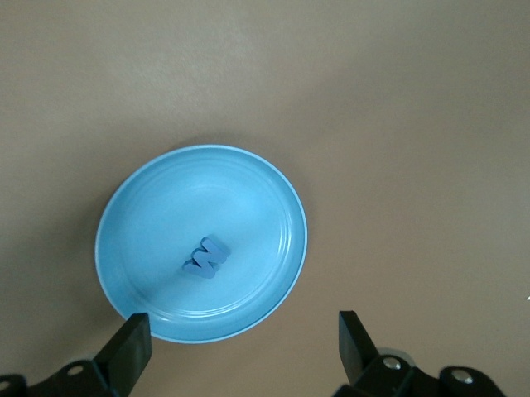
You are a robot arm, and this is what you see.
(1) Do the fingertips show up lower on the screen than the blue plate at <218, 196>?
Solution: yes
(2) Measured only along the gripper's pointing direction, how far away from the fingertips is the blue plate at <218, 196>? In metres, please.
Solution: 0.156 metres
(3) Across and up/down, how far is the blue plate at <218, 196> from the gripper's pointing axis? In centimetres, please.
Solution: left: 3.5 centimetres and up: 4.5 centimetres
